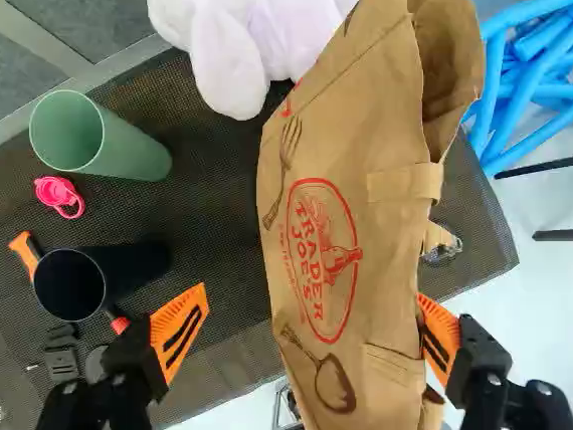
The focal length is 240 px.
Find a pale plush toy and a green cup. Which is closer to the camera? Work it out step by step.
Pale plush toy: at (232, 41), depth: about 26.3 cm
Green cup: at (76, 135), depth: about 31.2 cm
Depths: 26.3 < 31.2
Closer: pale plush toy
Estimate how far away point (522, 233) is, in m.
1.135
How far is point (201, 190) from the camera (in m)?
0.433
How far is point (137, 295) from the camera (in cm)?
44.8
